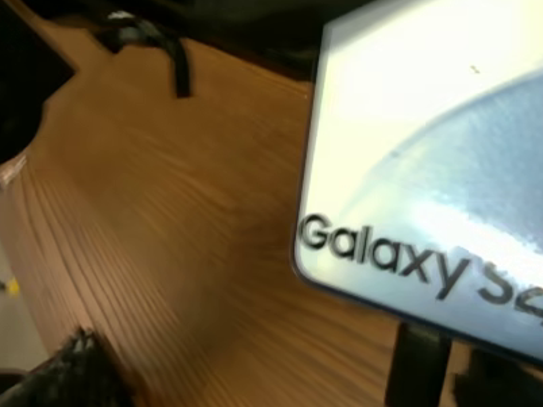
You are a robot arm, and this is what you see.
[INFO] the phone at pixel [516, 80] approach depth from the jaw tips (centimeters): 1.3
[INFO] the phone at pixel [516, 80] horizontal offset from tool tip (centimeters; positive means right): 4.2
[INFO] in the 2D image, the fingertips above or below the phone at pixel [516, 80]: below
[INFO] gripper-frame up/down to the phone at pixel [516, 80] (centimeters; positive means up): 5.8
